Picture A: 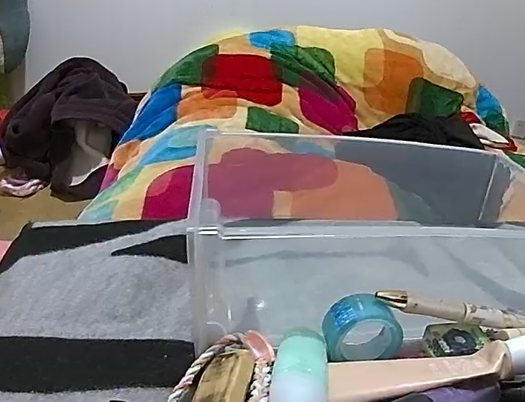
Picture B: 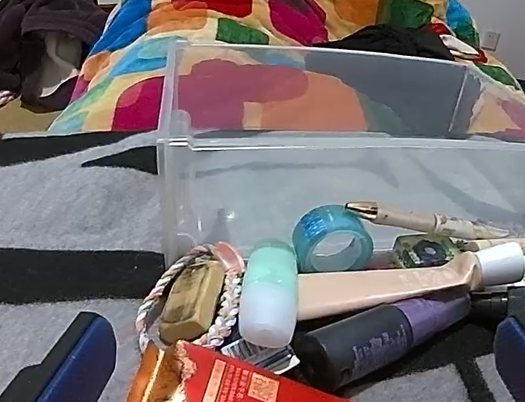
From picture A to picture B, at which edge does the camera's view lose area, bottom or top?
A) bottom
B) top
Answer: B) top
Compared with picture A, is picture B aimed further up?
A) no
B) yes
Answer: A) no
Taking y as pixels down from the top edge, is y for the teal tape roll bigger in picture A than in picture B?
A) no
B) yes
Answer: B) yes
